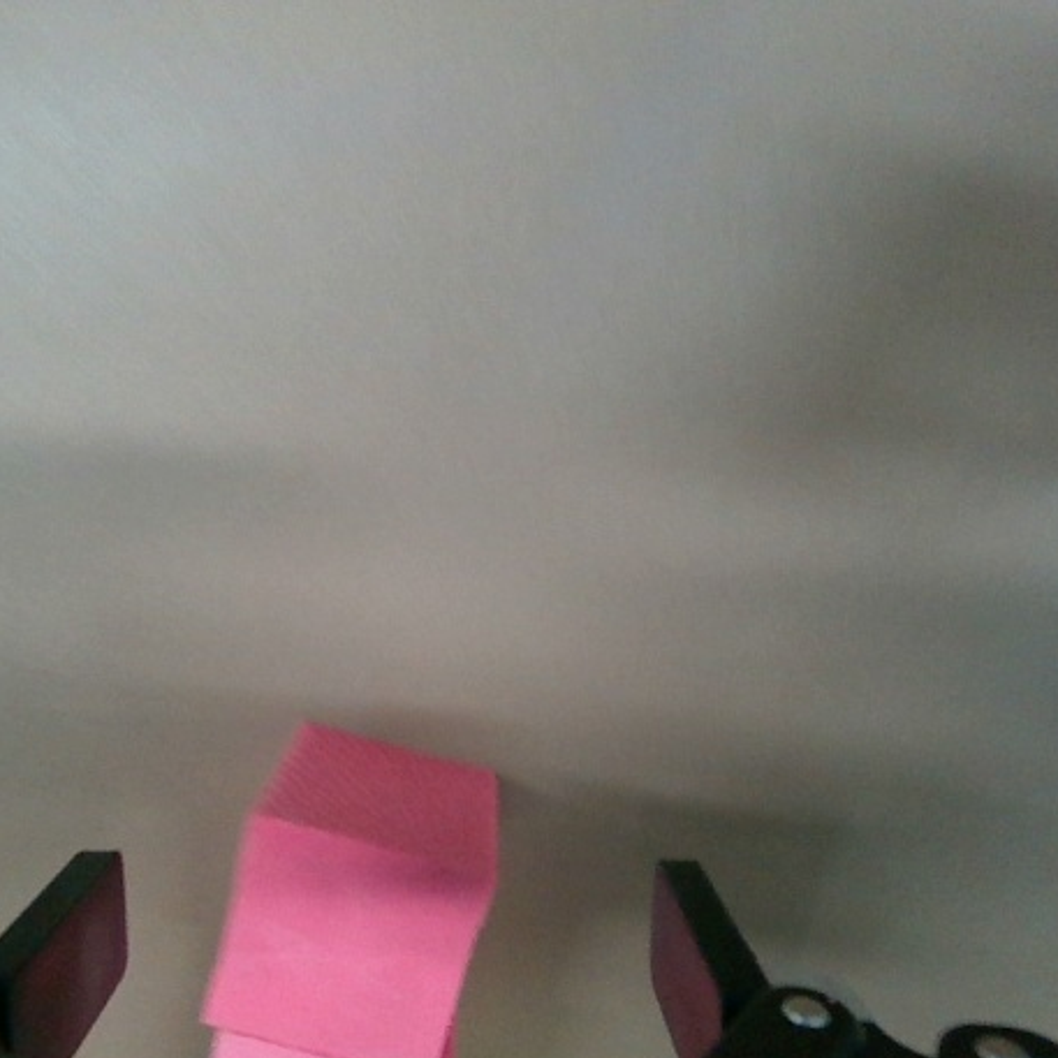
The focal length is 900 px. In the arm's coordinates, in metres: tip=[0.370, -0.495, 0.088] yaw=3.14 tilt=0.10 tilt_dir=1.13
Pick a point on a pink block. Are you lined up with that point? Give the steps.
Pink block: pixel (364, 885)
Going straight down, the gripper lands at: (427, 714)
Offset right in the picture: about -0.012 m
Offset up in the picture: about -0.021 m
Picture right, in the arm's axes = (cos(yaw), sin(yaw)) = (cos(3.14), sin(3.14)) = (-1.000, 0.002)
Picture up, in the arm's axes = (-sin(yaw), cos(yaw)) = (-0.002, -1.000)
Move = offset right * picture right + offset up * picture up = -0.012 * (-1.000, 0.002) + (-0.021) * (-0.002, -1.000) = (0.012, 0.021) m
Goal = tip + move = (0.370, -0.495) + (0.012, 0.021) = (0.382, -0.474) m
Distance to move = sqrt(0.012^2 + 0.021^2) = 0.024 m
Lined up (within 0.02 m)? 0.024 >= 0.02, so no
